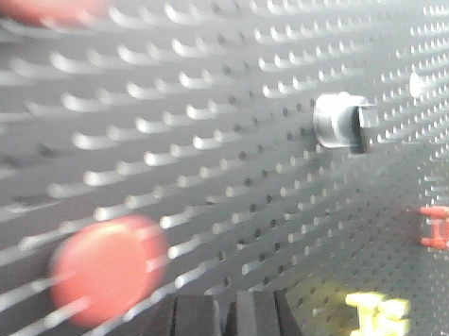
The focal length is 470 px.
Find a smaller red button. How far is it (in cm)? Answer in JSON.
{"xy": [109, 268], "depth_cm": 18.5}
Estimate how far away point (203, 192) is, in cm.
24.3
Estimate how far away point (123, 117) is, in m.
0.205
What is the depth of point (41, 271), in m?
0.183
